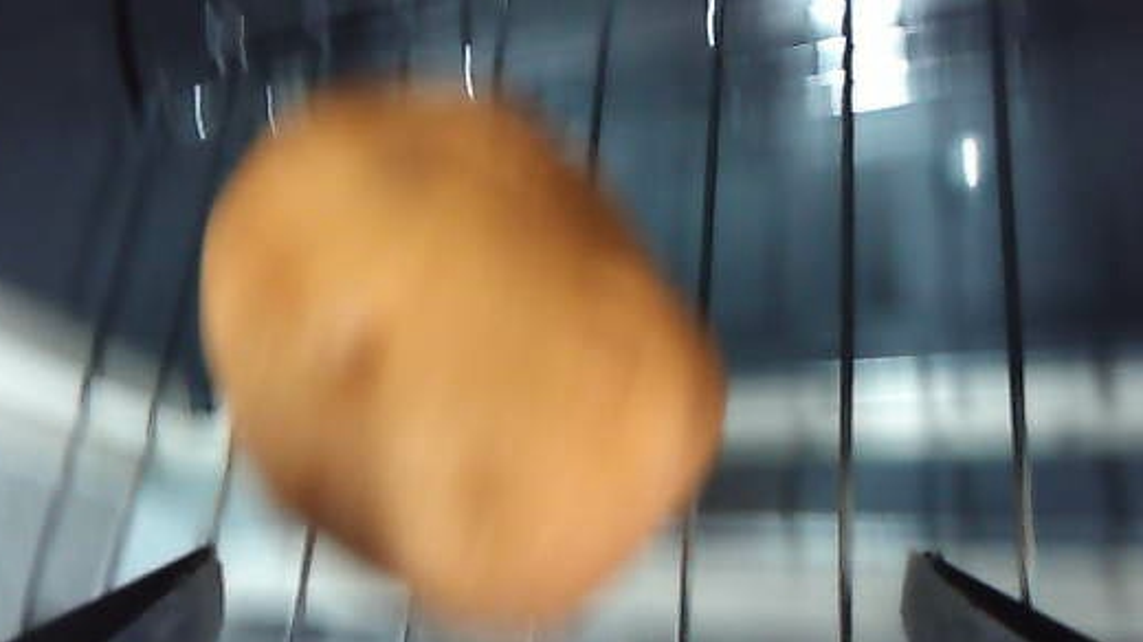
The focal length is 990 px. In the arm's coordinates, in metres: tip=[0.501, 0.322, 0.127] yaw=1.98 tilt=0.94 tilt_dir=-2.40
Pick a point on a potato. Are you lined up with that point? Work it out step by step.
Potato: pixel (458, 352)
Where the gripper would land, going straight down: (581, 573)
Offset right in the picture ≈ 0.004 m
Offset up in the picture ≈ 0.010 m
Picture right, in the arm's axes = (cos(yaw), sin(yaw)) = (cos(1.98), sin(1.98)) = (-0.398, 0.917)
Picture up, in the arm's axes = (-sin(yaw), cos(yaw)) = (-0.917, -0.398)
Move = offset right × picture right + offset up × picture up = 0.004 × (-0.398, 0.917) + 0.010 × (-0.917, -0.398) = (-0.011, 0.000) m
New position = tip + move = (0.501, 0.322) + (-0.011, 0.000) = (0.490, 0.322) m
Length of the move = √((-0.011)² + 0.000²) = 0.011 m
Lined up (within 0.02 m)? 0.011 < 0.02, so yes
